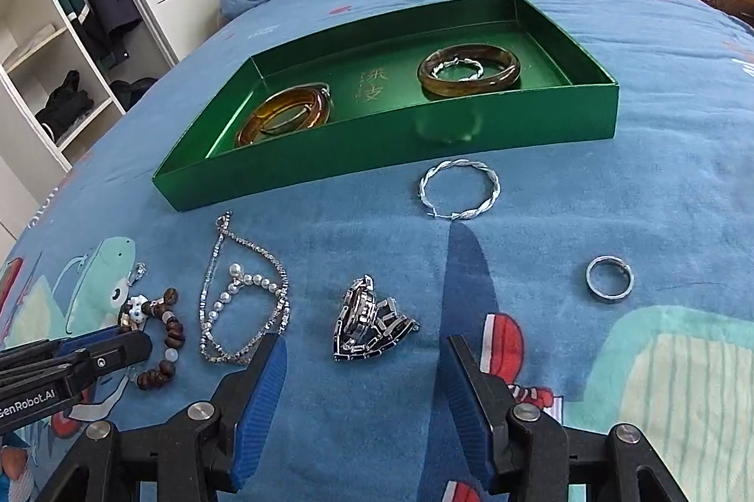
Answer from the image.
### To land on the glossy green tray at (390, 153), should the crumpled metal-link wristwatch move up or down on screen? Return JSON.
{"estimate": "up"}

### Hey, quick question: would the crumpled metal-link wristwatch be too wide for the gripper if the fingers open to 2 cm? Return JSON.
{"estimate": true}

